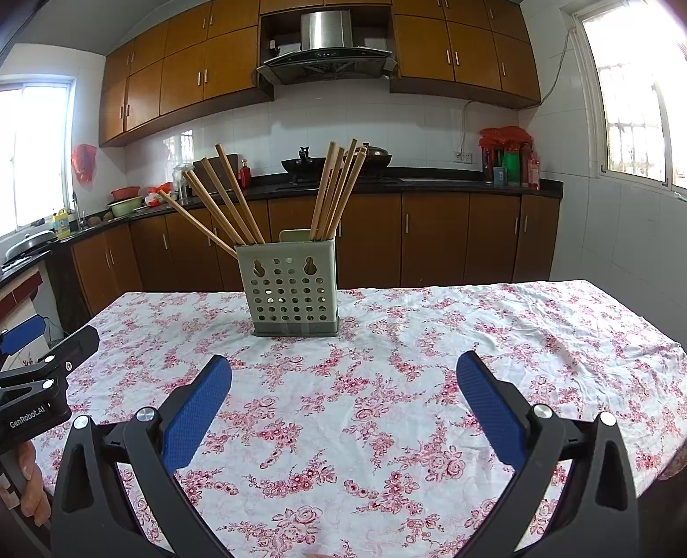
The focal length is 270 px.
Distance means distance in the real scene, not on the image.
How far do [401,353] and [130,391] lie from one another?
1.213 ft

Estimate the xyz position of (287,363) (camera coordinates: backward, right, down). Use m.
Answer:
(-0.330, -0.071, 0.107)

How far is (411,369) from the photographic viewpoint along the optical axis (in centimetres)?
30.8

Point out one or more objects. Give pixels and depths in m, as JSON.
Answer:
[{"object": "table", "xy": [565, 326], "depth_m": 0.344}]

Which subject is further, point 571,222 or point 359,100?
point 359,100

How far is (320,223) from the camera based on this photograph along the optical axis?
1.029ft

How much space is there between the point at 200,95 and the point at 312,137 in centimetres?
90.2

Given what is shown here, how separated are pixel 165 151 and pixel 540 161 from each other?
3.085m

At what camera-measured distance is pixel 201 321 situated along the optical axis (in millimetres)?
426

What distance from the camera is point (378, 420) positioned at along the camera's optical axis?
0.241 m

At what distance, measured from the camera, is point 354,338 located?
0.378 m

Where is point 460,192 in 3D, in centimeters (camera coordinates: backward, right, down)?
(-140.4, 66.8, -49.3)

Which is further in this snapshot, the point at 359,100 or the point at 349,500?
the point at 359,100

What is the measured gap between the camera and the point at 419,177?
74.43 inches

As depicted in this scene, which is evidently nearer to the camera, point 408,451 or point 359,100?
point 408,451

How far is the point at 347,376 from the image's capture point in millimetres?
305

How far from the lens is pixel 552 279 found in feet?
5.073

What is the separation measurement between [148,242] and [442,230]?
195.3 centimetres
